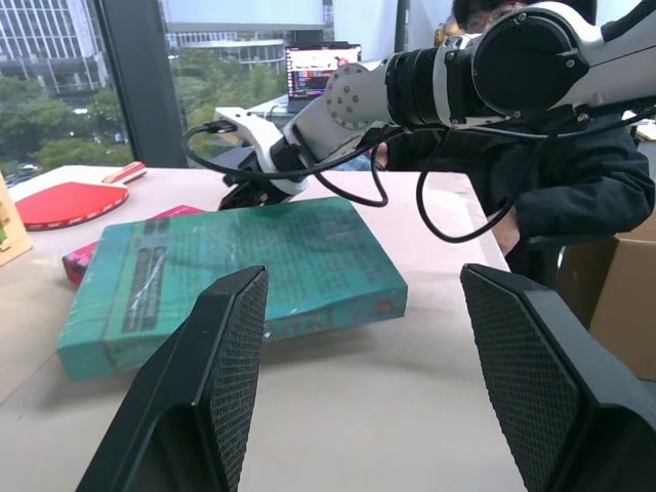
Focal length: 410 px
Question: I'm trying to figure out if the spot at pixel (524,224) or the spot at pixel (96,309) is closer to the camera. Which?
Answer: The spot at pixel (96,309) is closer.

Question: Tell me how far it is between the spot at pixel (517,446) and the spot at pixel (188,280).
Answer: About 27.5 cm.

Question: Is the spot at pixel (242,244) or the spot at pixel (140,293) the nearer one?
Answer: The spot at pixel (140,293).

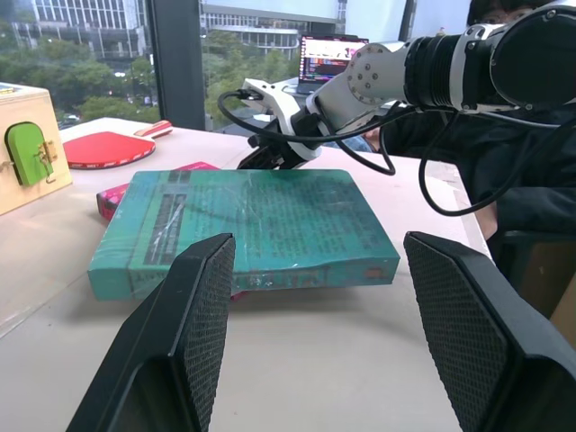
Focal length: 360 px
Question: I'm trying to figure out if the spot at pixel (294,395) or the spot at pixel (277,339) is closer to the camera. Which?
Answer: The spot at pixel (294,395) is closer.

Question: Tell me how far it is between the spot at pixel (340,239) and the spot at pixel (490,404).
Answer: About 23.9 cm.

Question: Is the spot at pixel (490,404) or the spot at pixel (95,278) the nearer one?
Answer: The spot at pixel (490,404).

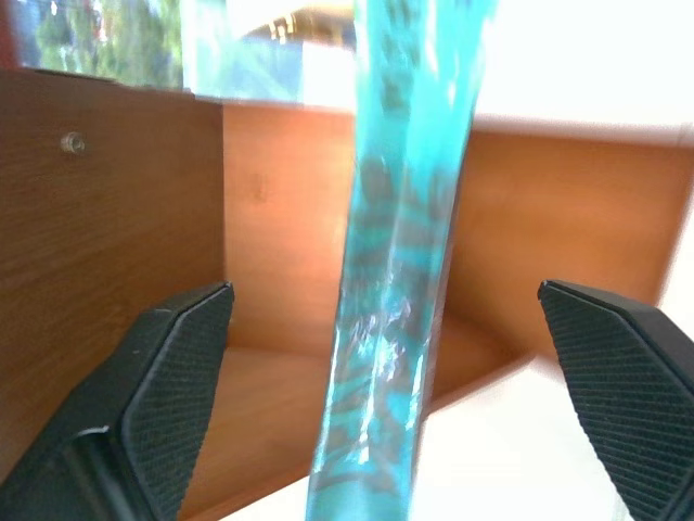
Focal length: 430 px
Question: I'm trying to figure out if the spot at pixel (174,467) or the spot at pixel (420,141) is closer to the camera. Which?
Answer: The spot at pixel (174,467) is closer.

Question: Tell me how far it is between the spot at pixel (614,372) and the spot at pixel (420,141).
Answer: About 5.7 cm.

